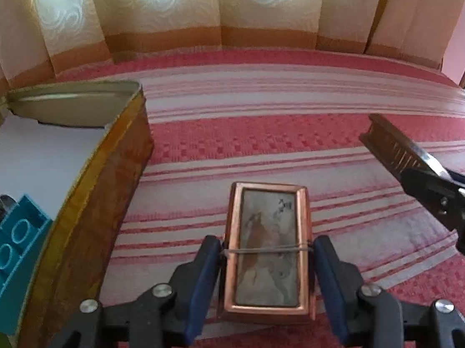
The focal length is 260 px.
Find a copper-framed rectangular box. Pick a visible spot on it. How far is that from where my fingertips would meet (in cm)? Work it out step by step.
Where the fingertips would meet: pixel (265, 243), depth ≈ 13.1 cm
Copper-framed rectangular box: pixel (265, 247), depth ≈ 11.4 cm
Forward = object depth - fingertip depth = 11.4 - 13.1 = -1.7 cm
Right of the fingertips ≈ 0.0 cm
Down from the fingertips ≈ -0.3 cm
Straight-line distance = sqrt(forward^2 + right^2 + down^2) = sqrt((-1.7)^2 + 0.0^2 + (-0.3)^2) = 1.7 cm
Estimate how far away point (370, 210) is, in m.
0.17
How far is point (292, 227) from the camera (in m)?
0.12
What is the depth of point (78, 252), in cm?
8.9
